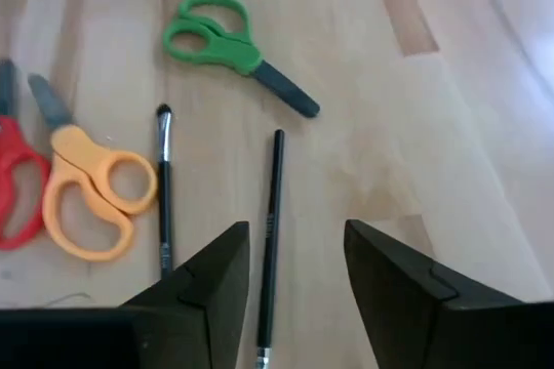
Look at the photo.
If the red scissors at x=3, y=150 slid straight toward the gripper, which way would it move across this image, left or right?
Right.
To increase the gap between the green scissors at x=231, y=50 and the orange scissors at x=83, y=160 by moving only the green scissors at x=231, y=50, do I sweep it left or right in the image?
Right.
If the orange scissors at x=83, y=160 tows the green scissors at x=231, y=50 behind it, which way is the pair heading in the image, right or left?
Left.
Turning the picture 90 degrees clockwise into portrait, which half would hold the red scissors at x=3, y=150, the bottom or top?
Top.
